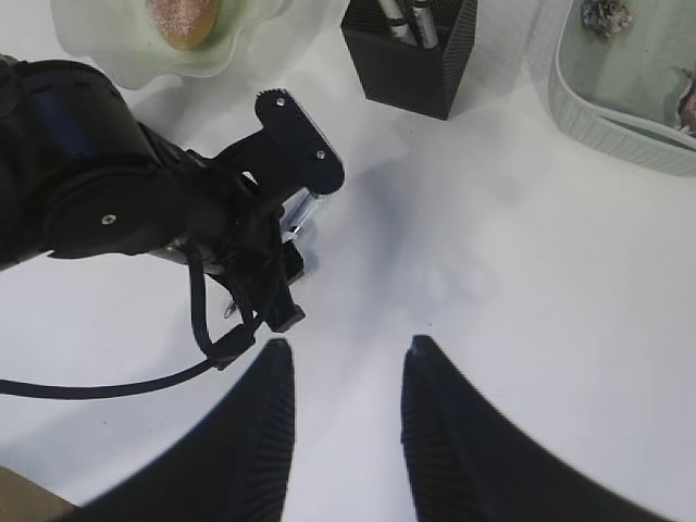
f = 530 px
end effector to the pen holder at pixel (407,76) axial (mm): 295
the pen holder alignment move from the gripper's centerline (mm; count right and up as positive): (50, 21)
